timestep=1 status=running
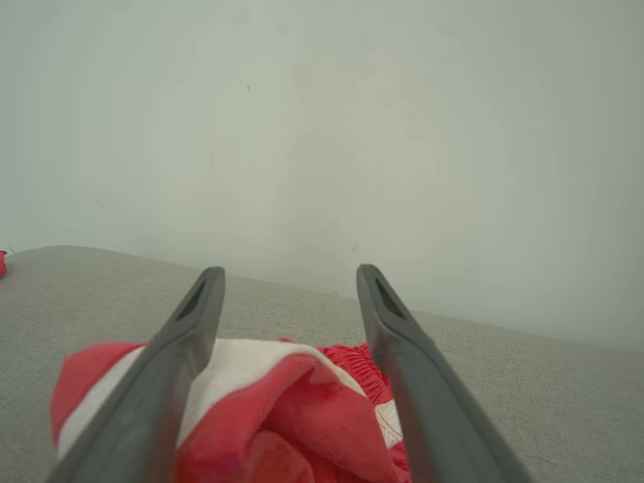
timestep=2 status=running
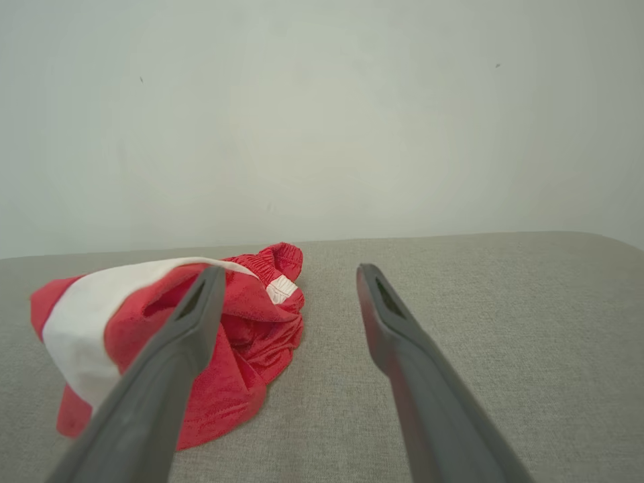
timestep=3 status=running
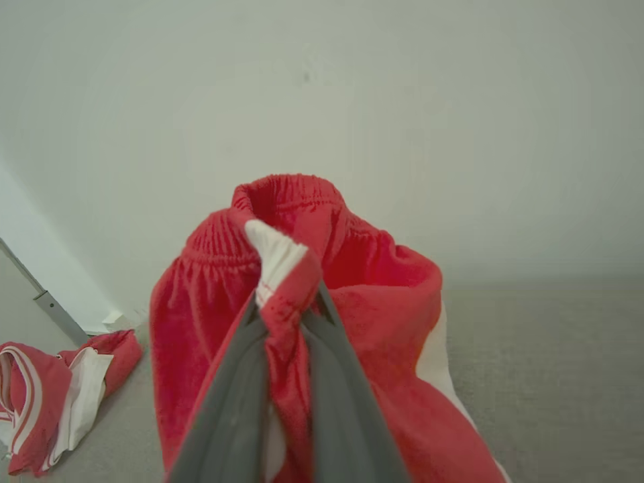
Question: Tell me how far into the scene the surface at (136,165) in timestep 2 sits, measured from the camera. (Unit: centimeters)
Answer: 62.1

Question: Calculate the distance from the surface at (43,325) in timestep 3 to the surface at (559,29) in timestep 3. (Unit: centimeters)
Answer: 128.1

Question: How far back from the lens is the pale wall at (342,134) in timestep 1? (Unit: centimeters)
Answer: 50.7

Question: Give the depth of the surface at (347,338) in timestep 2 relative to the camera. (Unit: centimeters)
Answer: 27.2

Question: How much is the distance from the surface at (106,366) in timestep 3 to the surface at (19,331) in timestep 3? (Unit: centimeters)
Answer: 77.1

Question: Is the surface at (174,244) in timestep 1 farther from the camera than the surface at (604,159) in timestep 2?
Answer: Yep.

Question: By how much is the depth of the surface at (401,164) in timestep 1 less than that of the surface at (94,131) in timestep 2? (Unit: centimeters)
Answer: 11.2

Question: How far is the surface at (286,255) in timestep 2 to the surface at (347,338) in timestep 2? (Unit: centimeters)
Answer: 9.6

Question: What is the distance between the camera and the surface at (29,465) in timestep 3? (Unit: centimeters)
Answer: 28.7

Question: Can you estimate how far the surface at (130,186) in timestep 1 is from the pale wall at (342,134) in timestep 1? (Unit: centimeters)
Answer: 46.5

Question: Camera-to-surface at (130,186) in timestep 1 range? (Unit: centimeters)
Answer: 67.8

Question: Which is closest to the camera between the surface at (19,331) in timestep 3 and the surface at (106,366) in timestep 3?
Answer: surface at (106,366) in timestep 3

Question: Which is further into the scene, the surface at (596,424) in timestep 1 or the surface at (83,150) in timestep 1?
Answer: surface at (83,150) in timestep 1

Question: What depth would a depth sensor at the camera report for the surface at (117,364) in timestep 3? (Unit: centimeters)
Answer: 38.8

